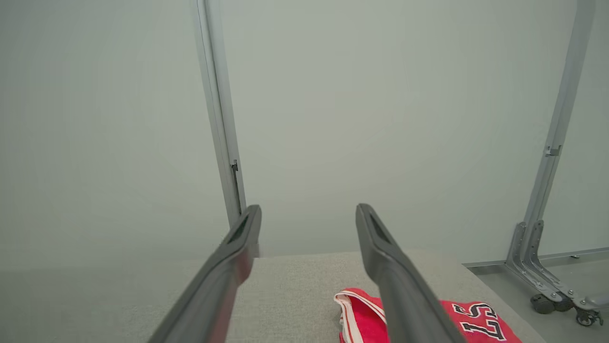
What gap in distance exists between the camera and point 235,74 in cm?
61.9

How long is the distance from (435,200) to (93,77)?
1.047 metres

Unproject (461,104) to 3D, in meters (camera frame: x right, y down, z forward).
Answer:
(0.439, -0.243, 0.645)

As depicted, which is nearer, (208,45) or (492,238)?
(208,45)

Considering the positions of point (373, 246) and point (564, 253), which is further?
point (564, 253)

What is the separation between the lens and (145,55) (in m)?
0.598

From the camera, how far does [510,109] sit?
0.650 meters

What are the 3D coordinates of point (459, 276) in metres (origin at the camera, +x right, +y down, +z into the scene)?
(0.259, 0.143, 0.386)

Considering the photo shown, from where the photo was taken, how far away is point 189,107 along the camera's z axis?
2.112ft

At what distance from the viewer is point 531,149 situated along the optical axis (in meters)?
0.686

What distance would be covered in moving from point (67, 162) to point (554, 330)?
147.8 centimetres

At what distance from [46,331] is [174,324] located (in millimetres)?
419

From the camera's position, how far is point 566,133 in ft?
2.190

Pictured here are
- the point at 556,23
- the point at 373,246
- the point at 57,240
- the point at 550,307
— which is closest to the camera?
the point at 373,246

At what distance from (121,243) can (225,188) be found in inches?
16.24

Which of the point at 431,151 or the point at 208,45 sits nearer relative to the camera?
the point at 208,45

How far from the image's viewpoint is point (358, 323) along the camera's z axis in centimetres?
26.6

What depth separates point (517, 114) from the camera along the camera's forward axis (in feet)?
2.143

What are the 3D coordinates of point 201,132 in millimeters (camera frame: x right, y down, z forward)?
(-295, -166, 665)

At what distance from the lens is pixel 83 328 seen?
0.969 feet

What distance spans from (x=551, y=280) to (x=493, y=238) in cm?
21.8

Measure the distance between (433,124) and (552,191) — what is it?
48.1 centimetres

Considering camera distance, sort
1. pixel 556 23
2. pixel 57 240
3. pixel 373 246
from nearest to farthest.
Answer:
pixel 373 246 → pixel 556 23 → pixel 57 240
